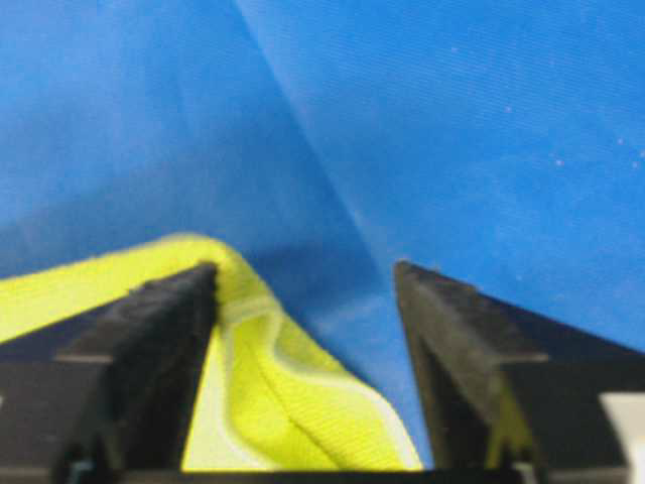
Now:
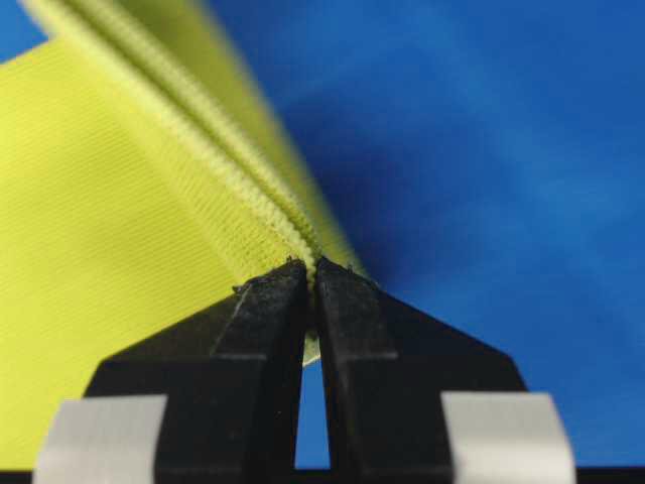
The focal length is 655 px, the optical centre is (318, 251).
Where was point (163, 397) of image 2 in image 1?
on the gripper
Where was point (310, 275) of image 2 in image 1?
on the gripper
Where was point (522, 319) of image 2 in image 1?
out of view
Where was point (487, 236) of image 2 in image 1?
out of view
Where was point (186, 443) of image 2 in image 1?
on the gripper
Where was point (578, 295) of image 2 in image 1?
out of view
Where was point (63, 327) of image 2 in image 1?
out of view
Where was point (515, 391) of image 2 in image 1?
on the gripper
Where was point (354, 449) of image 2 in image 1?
on the gripper
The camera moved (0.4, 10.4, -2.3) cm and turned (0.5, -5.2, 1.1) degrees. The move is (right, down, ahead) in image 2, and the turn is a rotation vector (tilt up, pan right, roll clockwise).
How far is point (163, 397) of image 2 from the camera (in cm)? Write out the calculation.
In image 1: it moves with the camera, so can't triangulate
Depth by eye ≈ 7.8 cm
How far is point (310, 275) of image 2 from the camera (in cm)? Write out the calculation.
In image 1: it moves with the camera, so can't triangulate
Depth by eye ≈ 14.1 cm
